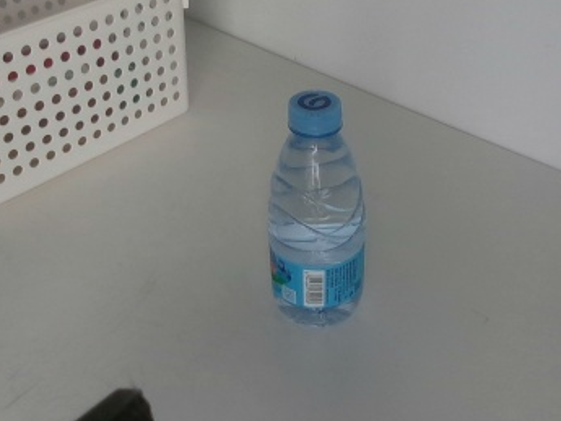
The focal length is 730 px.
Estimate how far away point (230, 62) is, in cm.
83.3
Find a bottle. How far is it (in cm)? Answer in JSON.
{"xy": [316, 208], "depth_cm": 45.1}
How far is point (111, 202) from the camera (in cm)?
61.3
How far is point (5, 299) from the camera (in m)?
0.520
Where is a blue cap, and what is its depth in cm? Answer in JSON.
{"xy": [316, 106], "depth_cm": 43.1}
